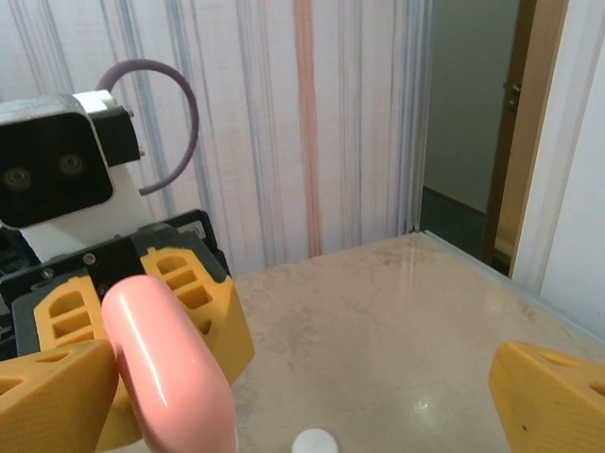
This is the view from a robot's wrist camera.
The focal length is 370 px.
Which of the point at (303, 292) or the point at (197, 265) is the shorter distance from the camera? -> The point at (197, 265)
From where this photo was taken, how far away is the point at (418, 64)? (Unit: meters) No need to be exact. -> 0.77 m
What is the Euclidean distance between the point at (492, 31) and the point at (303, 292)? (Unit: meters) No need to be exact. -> 2.47 m
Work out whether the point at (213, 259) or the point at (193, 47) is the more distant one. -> The point at (193, 47)
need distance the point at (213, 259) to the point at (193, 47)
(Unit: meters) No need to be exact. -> 0.60 m
